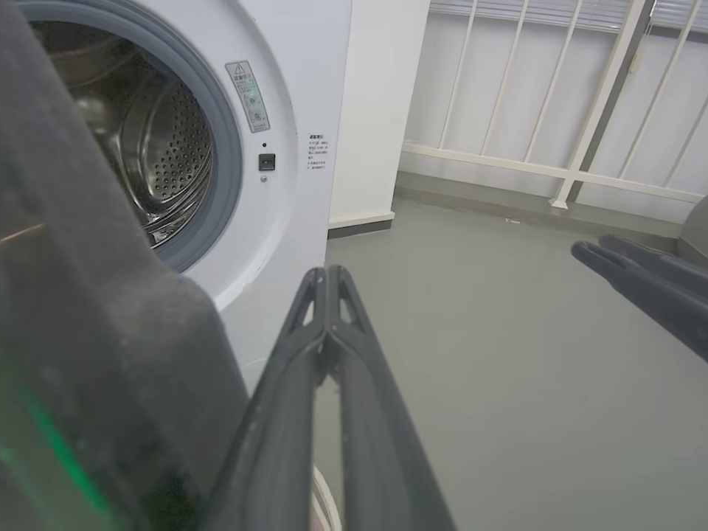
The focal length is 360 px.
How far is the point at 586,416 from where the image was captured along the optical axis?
2.621 ft

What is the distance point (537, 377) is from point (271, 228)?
733 mm

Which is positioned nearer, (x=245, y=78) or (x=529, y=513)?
(x=245, y=78)

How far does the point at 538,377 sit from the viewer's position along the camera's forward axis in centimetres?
87.9

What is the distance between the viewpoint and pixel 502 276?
1.27 meters

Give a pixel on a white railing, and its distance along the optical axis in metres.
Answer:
[602,96], 1.305 metres

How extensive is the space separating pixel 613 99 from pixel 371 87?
95.3cm

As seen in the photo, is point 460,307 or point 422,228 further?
point 422,228

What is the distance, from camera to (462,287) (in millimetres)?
1166

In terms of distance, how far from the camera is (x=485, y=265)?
51.75 inches

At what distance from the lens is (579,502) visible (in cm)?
63.2

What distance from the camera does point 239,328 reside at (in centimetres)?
56.1

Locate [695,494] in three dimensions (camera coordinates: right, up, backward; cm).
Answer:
(63.7, -42.7, -66.9)

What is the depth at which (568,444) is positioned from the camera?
28.80 inches

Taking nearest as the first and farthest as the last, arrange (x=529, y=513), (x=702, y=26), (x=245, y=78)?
(x=245, y=78), (x=529, y=513), (x=702, y=26)

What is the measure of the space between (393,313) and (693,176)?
4.465 feet

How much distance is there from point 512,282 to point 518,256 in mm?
221

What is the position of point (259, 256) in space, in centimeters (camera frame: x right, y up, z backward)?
(-13.9, 1.3, -52.5)
